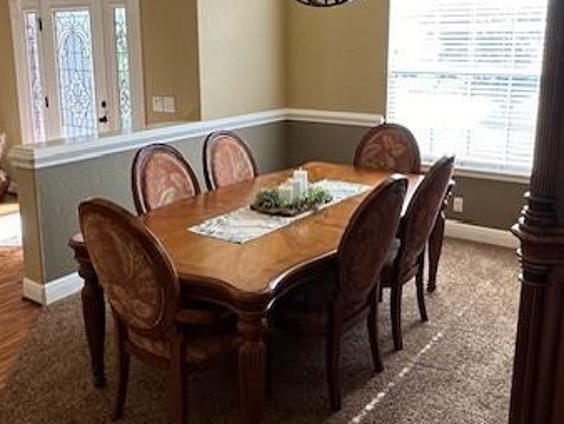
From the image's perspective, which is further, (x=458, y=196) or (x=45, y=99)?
(x=45, y=99)

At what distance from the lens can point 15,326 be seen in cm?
334

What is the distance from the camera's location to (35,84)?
18.0 feet

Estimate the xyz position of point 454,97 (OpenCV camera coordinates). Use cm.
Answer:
(134, -89, 434)

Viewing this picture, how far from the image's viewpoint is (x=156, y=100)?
4.53m

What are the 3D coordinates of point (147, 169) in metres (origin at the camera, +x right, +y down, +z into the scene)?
(-0.70, -0.23, 3.00)

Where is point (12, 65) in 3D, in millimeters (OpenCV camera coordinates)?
(-2674, -1461, 5586)

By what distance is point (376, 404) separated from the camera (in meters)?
2.58

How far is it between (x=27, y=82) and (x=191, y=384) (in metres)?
4.00

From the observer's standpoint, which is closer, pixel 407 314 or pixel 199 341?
pixel 199 341

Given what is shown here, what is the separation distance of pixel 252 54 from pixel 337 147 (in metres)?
1.10

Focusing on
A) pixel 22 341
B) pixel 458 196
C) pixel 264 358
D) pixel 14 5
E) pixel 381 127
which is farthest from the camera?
pixel 14 5

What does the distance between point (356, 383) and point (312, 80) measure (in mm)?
2971

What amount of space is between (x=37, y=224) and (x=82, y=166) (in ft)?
1.44

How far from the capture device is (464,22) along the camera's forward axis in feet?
13.6

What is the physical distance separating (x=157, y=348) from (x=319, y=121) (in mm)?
3194

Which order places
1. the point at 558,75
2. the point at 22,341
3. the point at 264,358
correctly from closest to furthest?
the point at 558,75 < the point at 264,358 < the point at 22,341

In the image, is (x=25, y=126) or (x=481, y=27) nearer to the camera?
(x=481, y=27)

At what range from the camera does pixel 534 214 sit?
1763 mm

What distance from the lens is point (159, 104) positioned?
4.52 meters

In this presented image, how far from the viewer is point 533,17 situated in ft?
12.6

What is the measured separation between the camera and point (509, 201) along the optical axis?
4273 mm

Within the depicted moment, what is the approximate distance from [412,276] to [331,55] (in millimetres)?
2454
